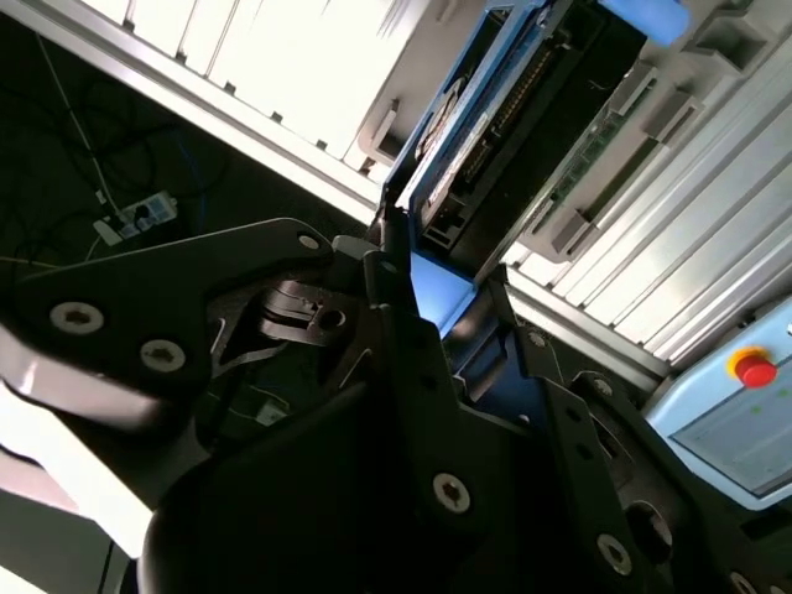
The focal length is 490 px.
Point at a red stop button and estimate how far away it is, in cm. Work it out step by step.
Location: (757, 371)
Endpoints: (743, 358), (769, 384)
Span in the image = √((769 − 743)² + (384 − 358)²) = 37 px
Actual span ≈ 3.0 cm
Distance = focal length × actual span ÷ span in the image = 490 × 3.0 ÷ 37 = 39.7 cm
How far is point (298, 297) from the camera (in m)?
0.104
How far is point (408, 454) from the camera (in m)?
0.068
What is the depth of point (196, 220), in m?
1.288
